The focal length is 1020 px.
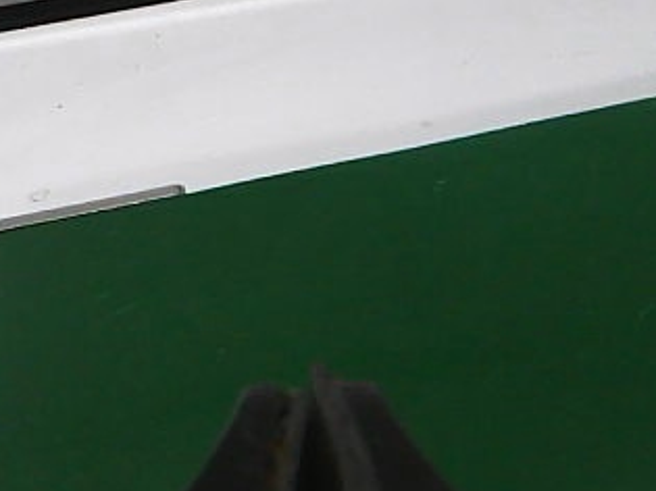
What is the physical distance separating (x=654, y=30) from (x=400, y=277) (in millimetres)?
227

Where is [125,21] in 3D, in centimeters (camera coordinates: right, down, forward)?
(-10.5, -11.7, 53.0)

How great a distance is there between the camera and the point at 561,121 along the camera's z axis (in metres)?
0.373

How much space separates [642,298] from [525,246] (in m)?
0.040

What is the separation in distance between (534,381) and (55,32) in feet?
1.092

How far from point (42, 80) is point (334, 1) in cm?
15.3

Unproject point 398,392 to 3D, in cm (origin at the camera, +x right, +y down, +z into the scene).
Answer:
(2.2, 4.5, 31.9)

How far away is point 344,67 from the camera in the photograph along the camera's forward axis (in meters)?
0.497

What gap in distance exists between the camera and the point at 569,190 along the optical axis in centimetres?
35.6

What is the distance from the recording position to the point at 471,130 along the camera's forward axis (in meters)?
0.468

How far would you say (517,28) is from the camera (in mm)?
502

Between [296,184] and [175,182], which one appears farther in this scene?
[175,182]

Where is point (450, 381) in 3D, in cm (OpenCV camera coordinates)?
(3.8, 4.2, 32.0)

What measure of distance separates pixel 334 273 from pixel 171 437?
0.252 feet

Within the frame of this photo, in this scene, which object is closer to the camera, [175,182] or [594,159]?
[594,159]

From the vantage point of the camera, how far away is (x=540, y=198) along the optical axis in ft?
1.166

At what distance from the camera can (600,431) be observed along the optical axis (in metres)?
0.306

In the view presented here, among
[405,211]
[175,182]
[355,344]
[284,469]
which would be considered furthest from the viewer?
[175,182]

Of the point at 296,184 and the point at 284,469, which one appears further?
the point at 296,184

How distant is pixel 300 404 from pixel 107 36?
0.450 meters

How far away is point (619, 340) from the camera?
32.2 cm

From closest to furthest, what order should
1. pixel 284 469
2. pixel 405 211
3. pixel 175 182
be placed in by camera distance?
pixel 284 469 → pixel 405 211 → pixel 175 182

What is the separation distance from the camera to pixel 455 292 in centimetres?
33.8
